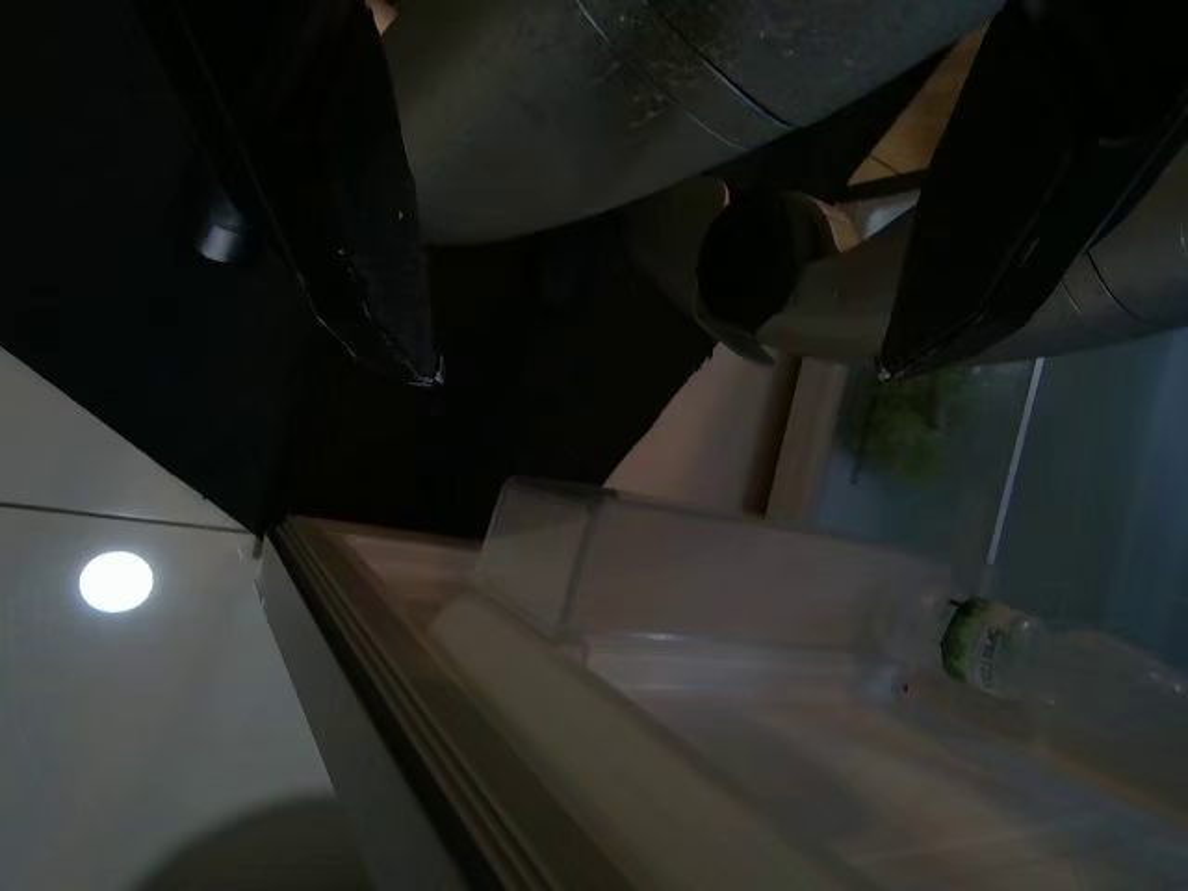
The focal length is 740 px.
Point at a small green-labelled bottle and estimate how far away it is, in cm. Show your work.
Location: (992, 643)
Opposite edges: (977, 689), (1005, 605)
Span in pixels = sqrt((1005 - 977)**2 + (689 - 605)**2) = 89 px
Actual span ~ 5.7 cm
Depth = focal length * actual span / span in pixels = 740 * 5.7 / 89 = 47.4 cm
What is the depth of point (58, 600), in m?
0.625
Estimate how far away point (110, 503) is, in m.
0.632
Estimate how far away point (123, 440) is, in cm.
62.5
